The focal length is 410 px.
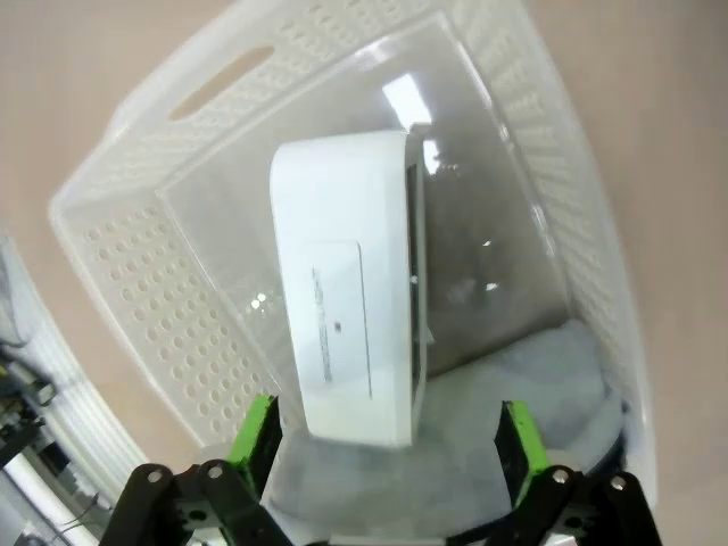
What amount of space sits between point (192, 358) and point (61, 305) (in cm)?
18.2

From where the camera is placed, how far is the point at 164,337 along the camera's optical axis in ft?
0.64

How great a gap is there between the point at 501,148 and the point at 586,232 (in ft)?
0.23

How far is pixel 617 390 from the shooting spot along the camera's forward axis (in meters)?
0.15

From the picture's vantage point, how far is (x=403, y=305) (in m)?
0.14

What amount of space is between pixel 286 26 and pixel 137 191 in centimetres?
13.1

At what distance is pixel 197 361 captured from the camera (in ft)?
0.69

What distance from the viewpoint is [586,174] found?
11.4 cm

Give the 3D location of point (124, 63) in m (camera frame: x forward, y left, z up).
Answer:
(0.201, 0.151, 0.138)

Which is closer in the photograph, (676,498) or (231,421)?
(231,421)

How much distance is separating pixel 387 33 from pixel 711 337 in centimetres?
26.2

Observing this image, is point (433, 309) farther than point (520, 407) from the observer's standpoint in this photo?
Yes

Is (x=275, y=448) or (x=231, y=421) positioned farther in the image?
(x=231, y=421)

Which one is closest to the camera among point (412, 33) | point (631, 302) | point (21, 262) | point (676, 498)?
point (412, 33)

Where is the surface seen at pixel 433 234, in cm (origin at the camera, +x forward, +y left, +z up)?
(20.7, -3.5, 2.5)

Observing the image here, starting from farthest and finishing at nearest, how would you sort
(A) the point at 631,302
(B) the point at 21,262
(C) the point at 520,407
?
1. (B) the point at 21,262
2. (A) the point at 631,302
3. (C) the point at 520,407

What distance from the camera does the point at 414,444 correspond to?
0.19 metres

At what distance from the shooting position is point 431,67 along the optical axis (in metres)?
0.18

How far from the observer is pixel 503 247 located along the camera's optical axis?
201mm

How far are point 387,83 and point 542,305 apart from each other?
14.0 centimetres

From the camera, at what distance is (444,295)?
0.22m

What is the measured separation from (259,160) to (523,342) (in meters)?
0.17

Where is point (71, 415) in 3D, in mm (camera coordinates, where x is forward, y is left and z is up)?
(567, 516, -233)
